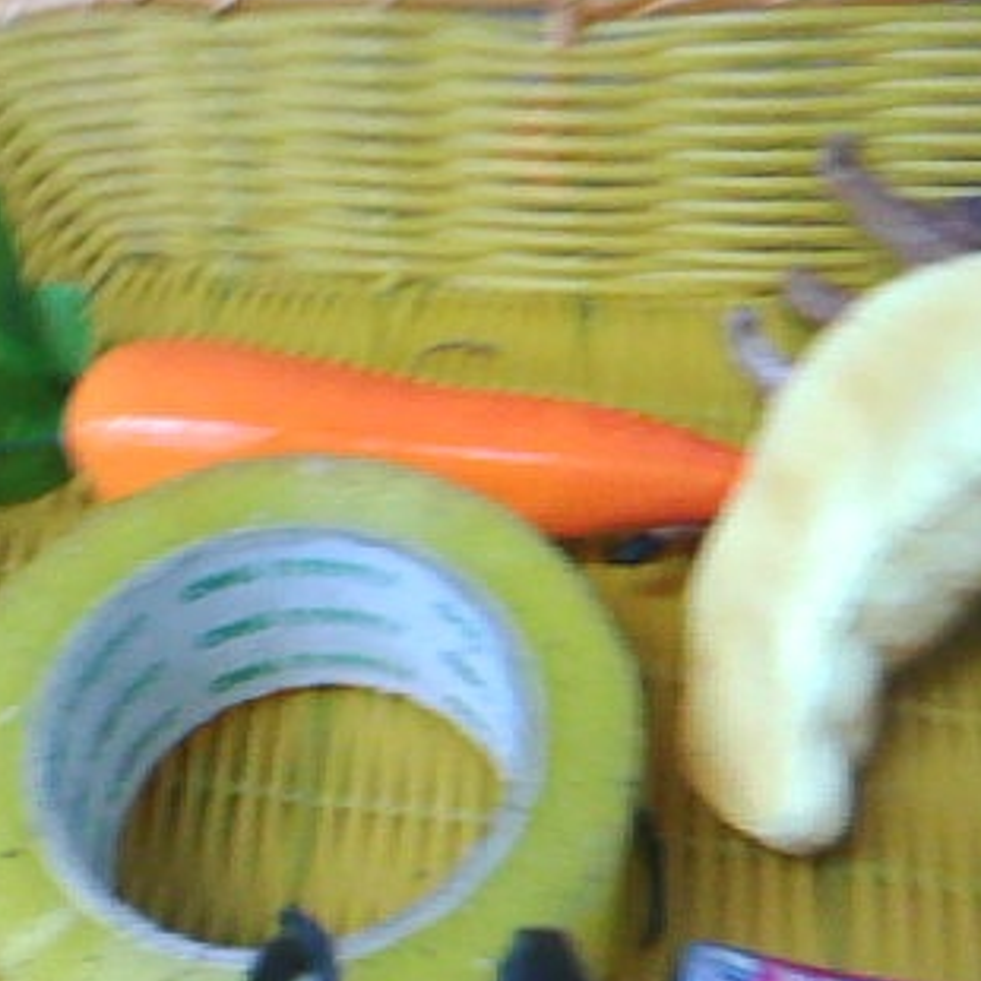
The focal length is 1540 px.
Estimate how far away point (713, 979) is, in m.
0.219
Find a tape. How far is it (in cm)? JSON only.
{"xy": [235, 583], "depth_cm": 27.3}
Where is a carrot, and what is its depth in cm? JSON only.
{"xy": [166, 409], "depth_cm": 30.4}
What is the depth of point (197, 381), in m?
0.305
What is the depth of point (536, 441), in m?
0.298
